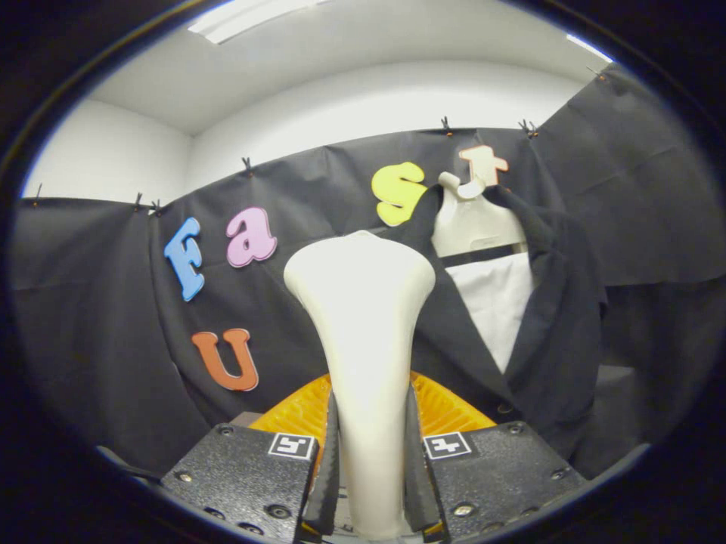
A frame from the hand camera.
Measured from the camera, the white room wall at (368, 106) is 78.2 cm away.
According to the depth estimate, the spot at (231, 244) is 75.1 cm from the camera.
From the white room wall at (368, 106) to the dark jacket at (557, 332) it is 104.4 cm.
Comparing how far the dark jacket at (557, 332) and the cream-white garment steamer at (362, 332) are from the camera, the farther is the dark jacket.
